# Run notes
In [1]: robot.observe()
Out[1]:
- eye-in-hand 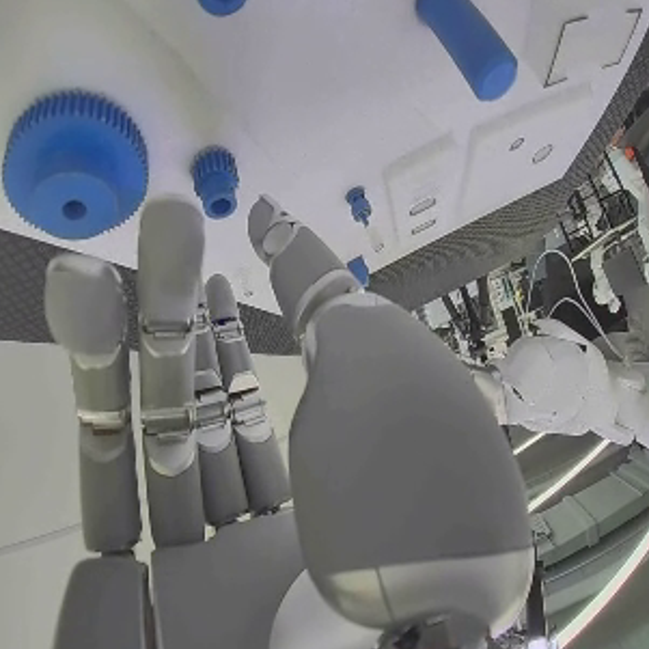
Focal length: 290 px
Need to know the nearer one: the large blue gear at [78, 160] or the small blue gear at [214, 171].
large blue gear
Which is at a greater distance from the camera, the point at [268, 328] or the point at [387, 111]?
point at [268, 328]
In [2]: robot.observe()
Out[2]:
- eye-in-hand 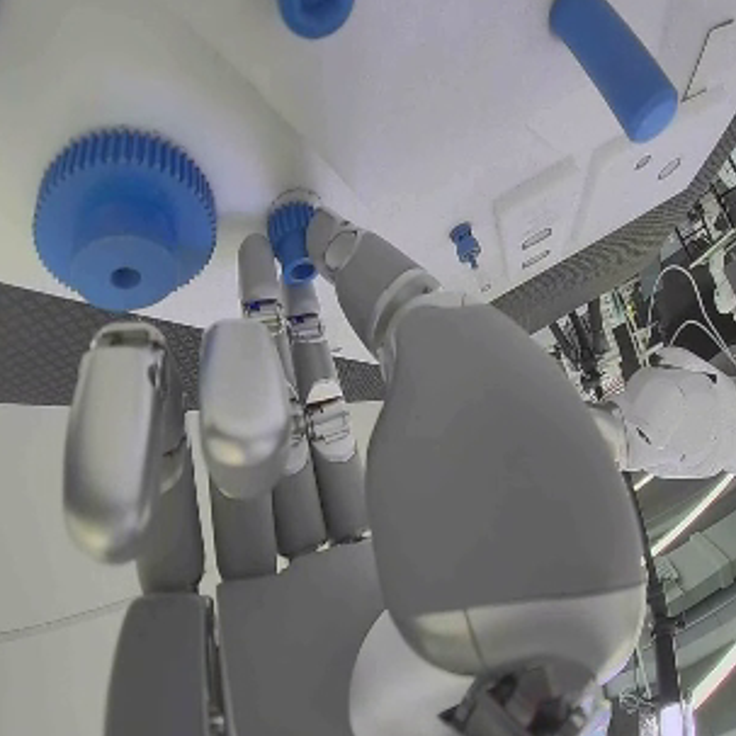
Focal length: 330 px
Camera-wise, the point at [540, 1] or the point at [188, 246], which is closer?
point at [540, 1]
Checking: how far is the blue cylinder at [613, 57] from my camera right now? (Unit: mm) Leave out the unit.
51
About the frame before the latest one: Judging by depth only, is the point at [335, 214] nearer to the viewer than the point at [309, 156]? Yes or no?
No.
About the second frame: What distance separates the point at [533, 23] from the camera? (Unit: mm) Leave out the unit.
69
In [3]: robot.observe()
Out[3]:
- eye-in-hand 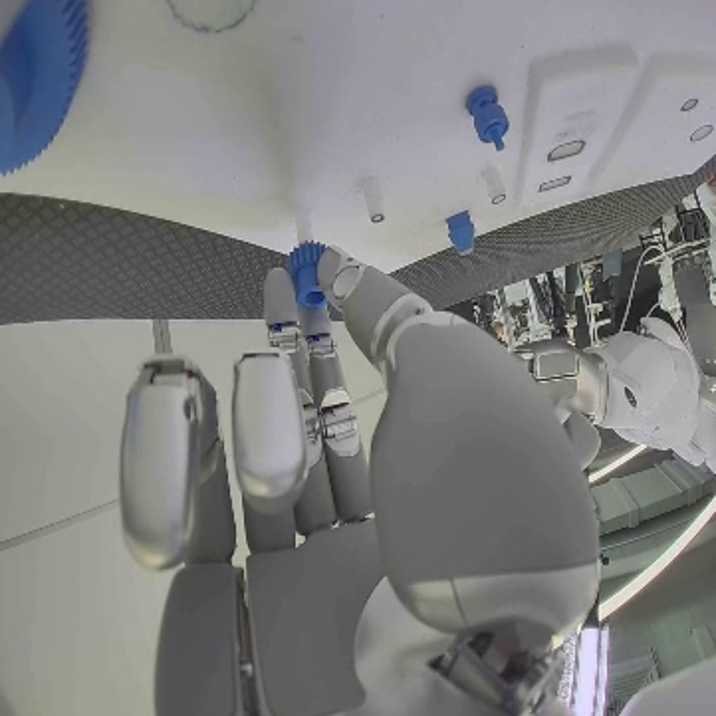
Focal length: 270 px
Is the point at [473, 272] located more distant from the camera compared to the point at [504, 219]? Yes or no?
Yes.
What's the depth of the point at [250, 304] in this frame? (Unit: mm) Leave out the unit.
268
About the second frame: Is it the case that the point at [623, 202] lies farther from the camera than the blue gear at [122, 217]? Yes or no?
Yes.
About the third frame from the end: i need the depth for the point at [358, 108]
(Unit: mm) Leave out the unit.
132
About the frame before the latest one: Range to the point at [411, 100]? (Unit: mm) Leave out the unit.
95
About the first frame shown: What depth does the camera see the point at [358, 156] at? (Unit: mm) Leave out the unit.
165
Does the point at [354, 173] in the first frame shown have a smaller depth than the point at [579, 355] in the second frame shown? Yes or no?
Yes.
